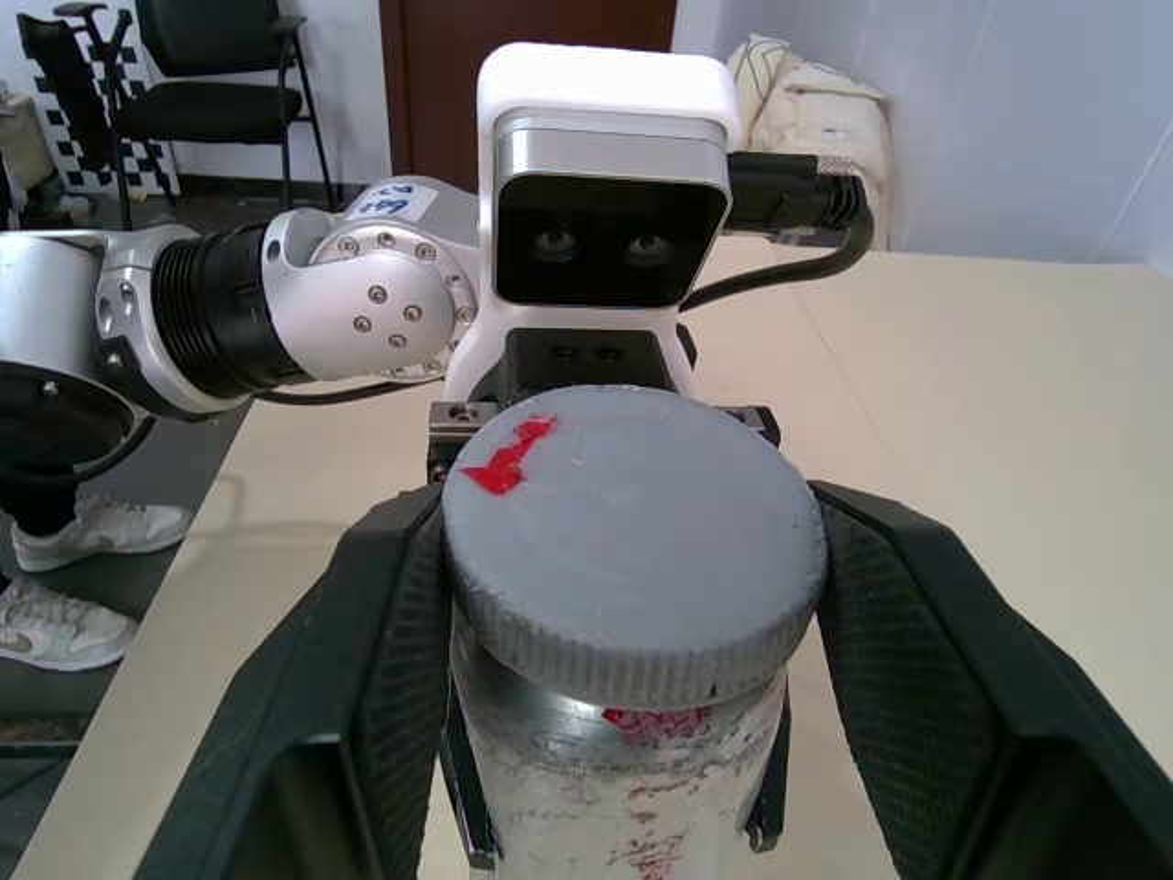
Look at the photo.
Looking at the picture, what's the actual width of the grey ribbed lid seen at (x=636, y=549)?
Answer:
4.4 centimetres.
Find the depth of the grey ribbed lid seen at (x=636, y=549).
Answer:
8.4 centimetres.
